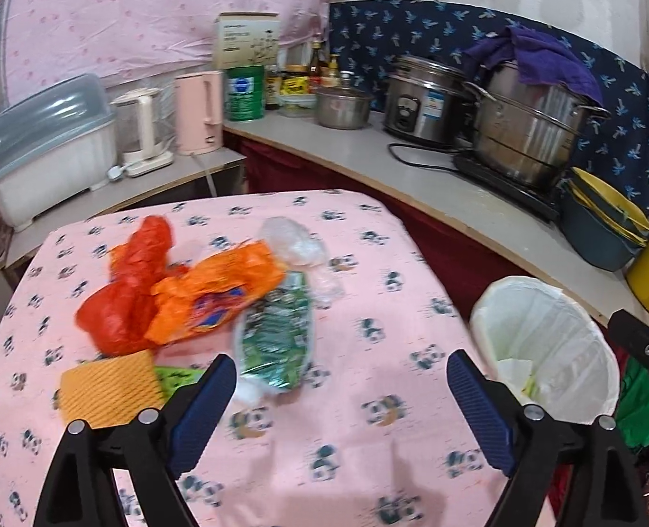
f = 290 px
what depth is point (195,408) at
In inches, please. Leave out the unit. 3.0
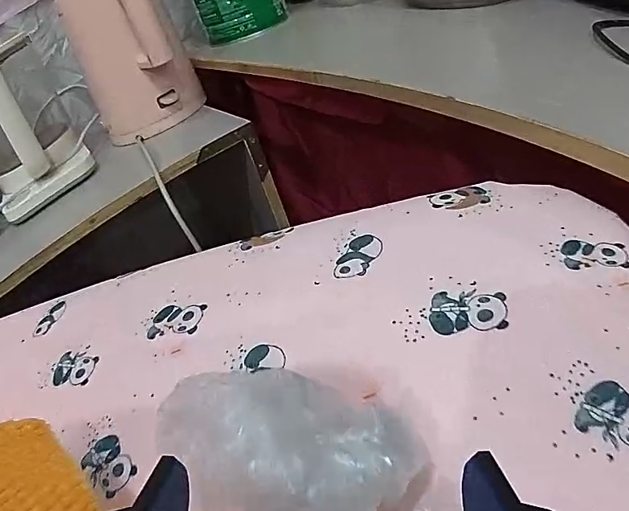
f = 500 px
what depth is point (483,499) at
In inches, please. Leave out the unit. 3.7
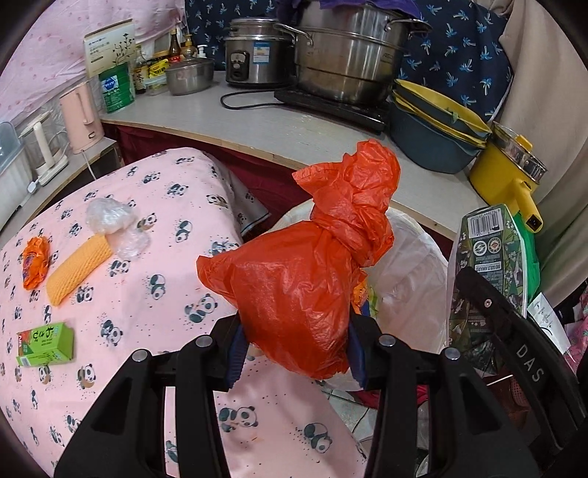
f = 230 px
what depth is point (346,230) at
In inches, please. Leave out the unit. 4.5
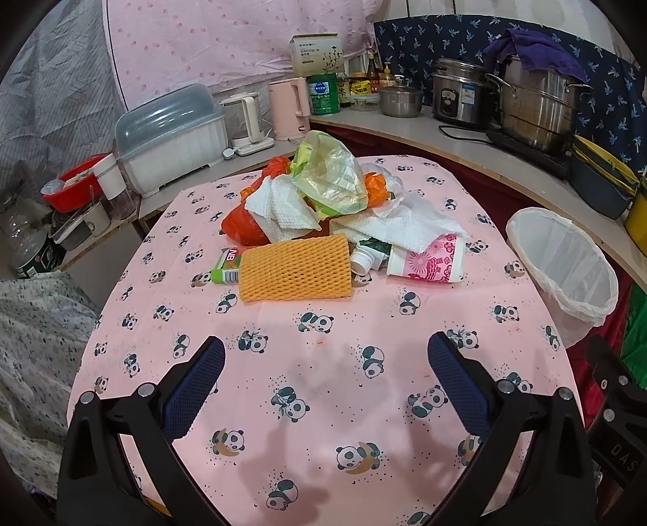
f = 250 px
what depth is point (294,148) at
In inches, please. Leave out the unit. 30.9
